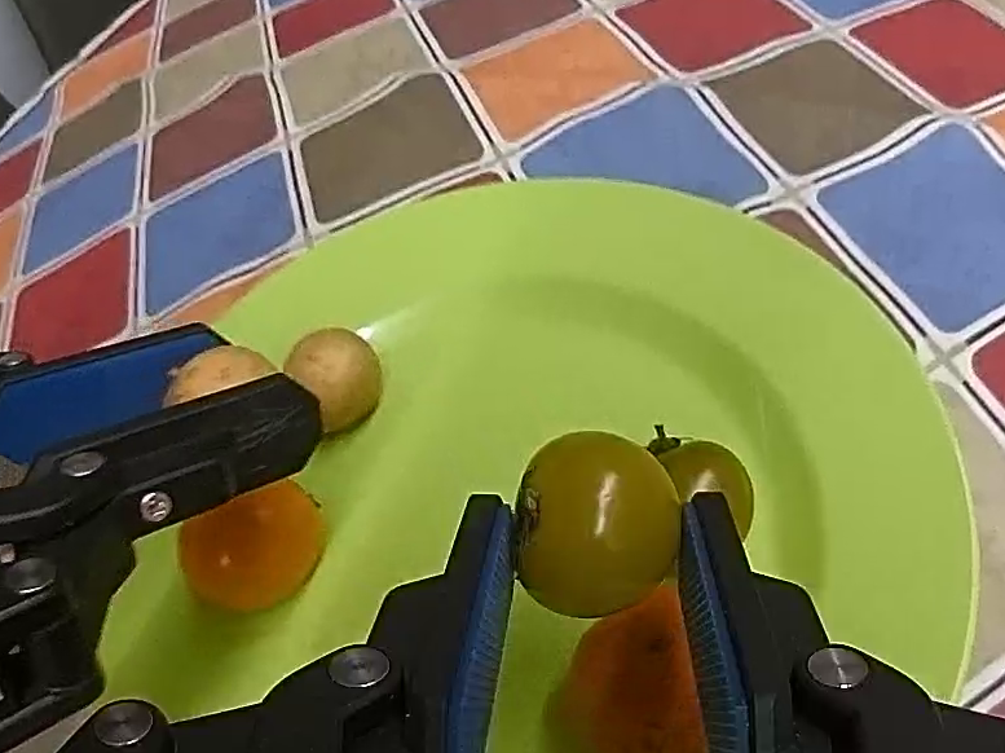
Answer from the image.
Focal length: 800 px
Side to side, the width of the green fruit at <600, 516> is about 0.9 in.
Of the two, the small orange at <248, 551> and the green fruit at <600, 516>, the one nearest the camera is the green fruit.
